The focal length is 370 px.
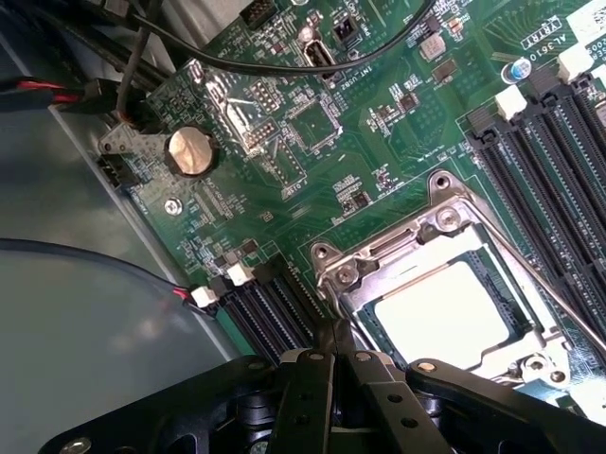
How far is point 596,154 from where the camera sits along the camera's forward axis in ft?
0.423

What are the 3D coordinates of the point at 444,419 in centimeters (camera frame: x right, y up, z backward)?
(3.6, -4.8, -9.5)

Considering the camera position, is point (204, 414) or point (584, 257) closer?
point (204, 414)

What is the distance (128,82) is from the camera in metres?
0.131

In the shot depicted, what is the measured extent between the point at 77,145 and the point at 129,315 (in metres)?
0.081

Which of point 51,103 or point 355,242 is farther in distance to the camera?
point 355,242

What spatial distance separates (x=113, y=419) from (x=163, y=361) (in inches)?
2.71

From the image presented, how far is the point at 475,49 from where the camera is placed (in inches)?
5.16

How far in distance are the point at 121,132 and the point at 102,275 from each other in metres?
0.067

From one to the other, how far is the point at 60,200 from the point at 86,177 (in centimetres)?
2.2

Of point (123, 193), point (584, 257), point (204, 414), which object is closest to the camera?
point (204, 414)

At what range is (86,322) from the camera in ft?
0.413

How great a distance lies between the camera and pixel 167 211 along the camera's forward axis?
0.562 ft

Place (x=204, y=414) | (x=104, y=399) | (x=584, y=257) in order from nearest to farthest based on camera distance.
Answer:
1. (x=204, y=414)
2. (x=104, y=399)
3. (x=584, y=257)

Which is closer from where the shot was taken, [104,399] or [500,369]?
[104,399]

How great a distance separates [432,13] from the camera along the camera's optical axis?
131 millimetres

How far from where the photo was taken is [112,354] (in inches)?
5.02

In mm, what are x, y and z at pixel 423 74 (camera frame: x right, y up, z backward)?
(45, 58, -136)

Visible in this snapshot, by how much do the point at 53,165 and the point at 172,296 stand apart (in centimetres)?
7.2

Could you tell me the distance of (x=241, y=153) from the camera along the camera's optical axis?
0.158 metres

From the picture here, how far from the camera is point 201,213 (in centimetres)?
16.9

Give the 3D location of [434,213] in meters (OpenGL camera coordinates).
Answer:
(0.051, 0.007, -0.143)

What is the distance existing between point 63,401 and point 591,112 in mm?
190
